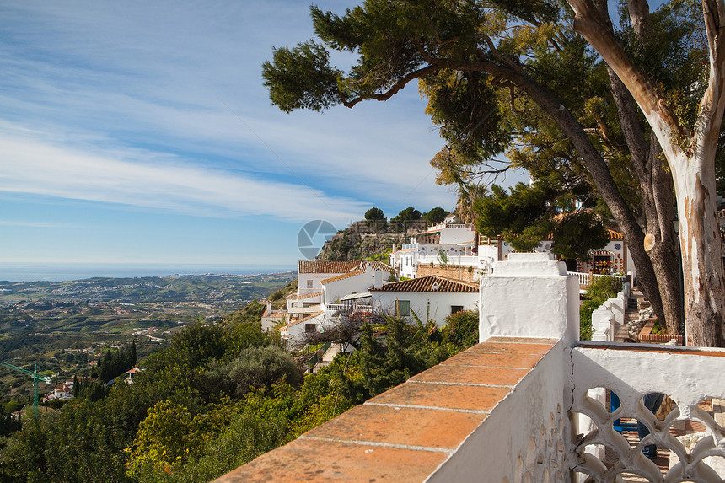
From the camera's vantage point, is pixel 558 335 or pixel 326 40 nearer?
pixel 558 335

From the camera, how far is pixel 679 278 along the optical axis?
7.00 m

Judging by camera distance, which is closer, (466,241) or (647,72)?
(647,72)

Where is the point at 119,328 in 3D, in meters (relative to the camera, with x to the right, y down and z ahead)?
(-32.00, 11.42, 65.75)

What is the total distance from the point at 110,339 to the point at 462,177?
58.4 m

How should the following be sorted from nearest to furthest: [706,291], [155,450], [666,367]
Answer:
1. [666,367]
2. [706,291]
3. [155,450]

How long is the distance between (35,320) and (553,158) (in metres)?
76.5

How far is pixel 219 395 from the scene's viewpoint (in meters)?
17.1

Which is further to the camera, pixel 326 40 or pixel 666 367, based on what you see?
pixel 326 40

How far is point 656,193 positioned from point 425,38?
163 inches

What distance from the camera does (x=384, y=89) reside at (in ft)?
27.5

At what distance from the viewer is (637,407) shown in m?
2.66

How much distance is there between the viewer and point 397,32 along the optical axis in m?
7.52

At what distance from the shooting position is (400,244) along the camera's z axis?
2904 inches

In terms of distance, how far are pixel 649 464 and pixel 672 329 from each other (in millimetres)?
5583

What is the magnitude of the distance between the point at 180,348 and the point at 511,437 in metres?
21.4

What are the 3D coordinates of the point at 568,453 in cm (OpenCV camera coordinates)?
(113, 116, 274)

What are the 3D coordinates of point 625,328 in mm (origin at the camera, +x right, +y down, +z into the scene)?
(6173, 2035, 11711)

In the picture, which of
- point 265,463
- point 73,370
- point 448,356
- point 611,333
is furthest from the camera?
point 73,370

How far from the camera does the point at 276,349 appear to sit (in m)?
19.4

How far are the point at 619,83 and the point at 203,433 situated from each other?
11.6 metres

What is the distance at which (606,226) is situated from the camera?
38.2ft

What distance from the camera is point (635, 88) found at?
251 inches
